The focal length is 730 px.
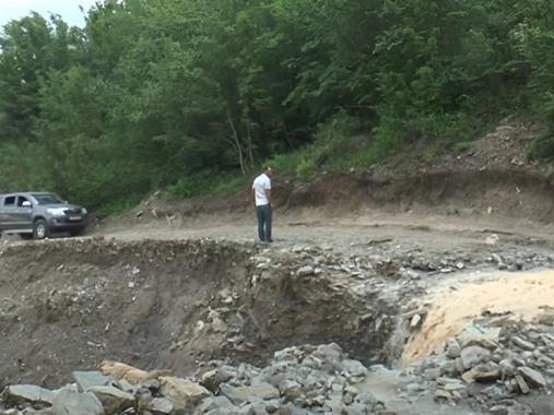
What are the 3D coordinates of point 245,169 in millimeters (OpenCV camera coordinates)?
(-1102, -1312, 25528)

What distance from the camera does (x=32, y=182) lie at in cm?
3178

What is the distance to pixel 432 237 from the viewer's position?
15960 mm

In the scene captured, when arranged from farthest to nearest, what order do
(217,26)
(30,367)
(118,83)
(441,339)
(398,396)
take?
(118,83) > (217,26) > (30,367) > (441,339) > (398,396)

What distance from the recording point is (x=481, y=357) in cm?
823

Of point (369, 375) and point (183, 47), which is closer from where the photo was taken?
point (369, 375)

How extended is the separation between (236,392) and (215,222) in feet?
52.4

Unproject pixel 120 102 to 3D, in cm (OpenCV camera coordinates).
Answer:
(-620, -419, 2916)

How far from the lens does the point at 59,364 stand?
1707cm

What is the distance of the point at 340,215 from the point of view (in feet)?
68.6

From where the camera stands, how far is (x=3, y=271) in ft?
67.8

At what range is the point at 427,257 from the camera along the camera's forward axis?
13.4 m

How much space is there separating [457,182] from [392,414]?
40.0 feet

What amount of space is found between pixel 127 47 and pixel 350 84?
47.3ft

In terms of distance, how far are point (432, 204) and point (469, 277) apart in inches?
283

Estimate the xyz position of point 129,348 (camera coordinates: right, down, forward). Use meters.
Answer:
(-3.32, 3.18, 16.52)

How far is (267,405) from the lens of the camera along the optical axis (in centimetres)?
755

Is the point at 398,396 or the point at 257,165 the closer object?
the point at 398,396

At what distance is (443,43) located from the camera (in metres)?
20.6

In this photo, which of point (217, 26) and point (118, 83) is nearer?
point (217, 26)

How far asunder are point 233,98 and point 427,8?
309 inches

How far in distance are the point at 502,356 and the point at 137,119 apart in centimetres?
2023

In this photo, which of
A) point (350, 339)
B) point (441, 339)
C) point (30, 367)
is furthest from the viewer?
point (30, 367)
